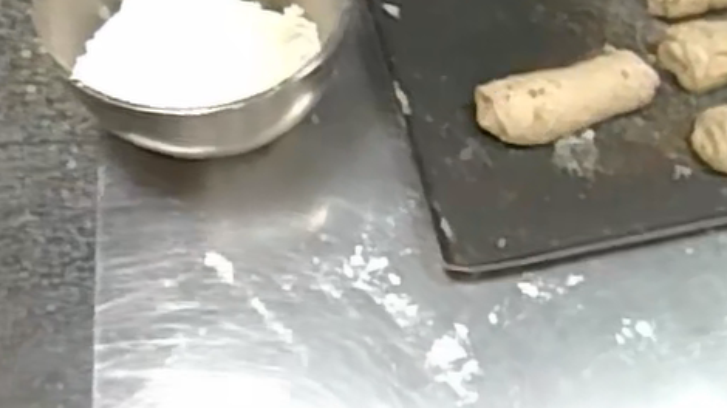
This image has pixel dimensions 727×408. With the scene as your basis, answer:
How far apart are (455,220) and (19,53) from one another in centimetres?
118.3

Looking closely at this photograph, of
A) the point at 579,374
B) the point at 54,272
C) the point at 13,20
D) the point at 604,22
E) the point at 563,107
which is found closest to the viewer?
the point at 579,374

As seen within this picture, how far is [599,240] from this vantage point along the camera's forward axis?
29.39 inches

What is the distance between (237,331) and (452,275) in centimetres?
16.0

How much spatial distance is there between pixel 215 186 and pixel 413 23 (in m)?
0.23

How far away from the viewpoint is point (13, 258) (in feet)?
5.07

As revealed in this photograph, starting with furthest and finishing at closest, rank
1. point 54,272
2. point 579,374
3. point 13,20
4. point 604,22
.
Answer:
point 13,20, point 54,272, point 604,22, point 579,374

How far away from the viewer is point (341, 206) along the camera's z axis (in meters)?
0.76

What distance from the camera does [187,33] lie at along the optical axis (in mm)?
805

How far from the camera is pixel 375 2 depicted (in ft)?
2.83

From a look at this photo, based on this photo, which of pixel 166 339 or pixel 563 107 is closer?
pixel 166 339

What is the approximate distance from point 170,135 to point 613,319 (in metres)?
0.34

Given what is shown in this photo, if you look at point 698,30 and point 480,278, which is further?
point 698,30

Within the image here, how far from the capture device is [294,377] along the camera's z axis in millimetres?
691

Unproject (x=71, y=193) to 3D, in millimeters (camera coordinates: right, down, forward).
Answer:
(-455, -15, 1583)

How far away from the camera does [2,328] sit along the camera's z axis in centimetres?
149.4

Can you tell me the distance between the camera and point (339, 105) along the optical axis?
0.80m

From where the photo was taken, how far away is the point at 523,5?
88.2 cm

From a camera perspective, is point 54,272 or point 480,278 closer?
point 480,278

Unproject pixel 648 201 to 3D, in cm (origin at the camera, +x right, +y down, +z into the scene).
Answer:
(22.2, -0.2, 76.6)

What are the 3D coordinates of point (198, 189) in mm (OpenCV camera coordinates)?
(-125, -11, 766)

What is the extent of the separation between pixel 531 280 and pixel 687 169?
16.7 cm

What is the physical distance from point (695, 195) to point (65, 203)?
3.560ft
